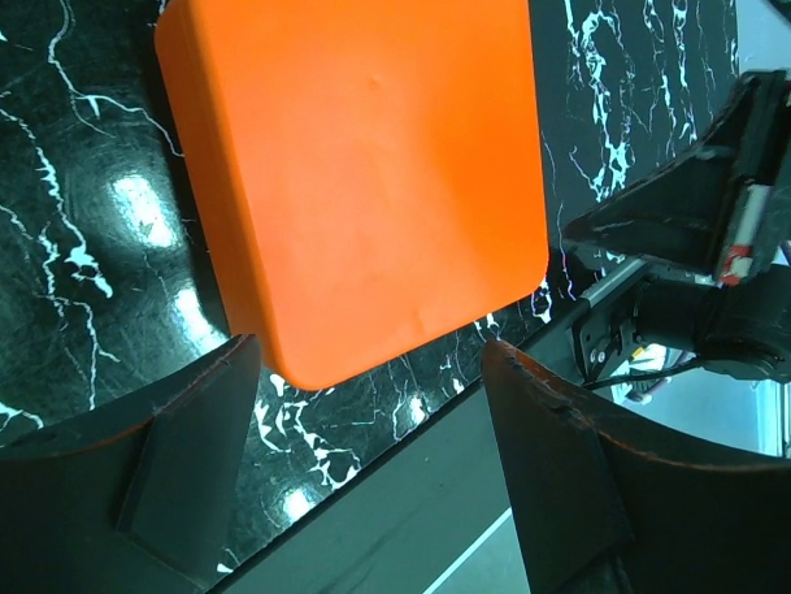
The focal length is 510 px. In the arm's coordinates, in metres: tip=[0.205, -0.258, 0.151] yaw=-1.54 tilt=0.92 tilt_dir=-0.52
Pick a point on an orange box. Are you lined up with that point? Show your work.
Orange box: at (356, 107)
Going straight down, the gripper lands at: (267, 312)
Gap right in the image ≈ 0.039 m
Gap up in the image ≈ 0.088 m
Image right, in the arm's axes = (cos(yaw), sin(yaw)) = (cos(-1.54), sin(-1.54)) = (0.031, -1.000)
Image up, in the arm's axes = (-sin(yaw), cos(yaw)) = (1.000, 0.031)
Move = gap right × image right + gap up × image up = 0.039 × (0.031, -1.000) + 0.088 × (1.000, 0.031) = (0.089, -0.036) m
Goal = tip + move = (0.205, -0.258) + (0.089, -0.036) = (0.294, -0.294) m
Distance to move = √(0.089² + (-0.036)²) = 0.096 m
Lined up (within 0.02 m)? 0.096 ≥ 0.02, so no
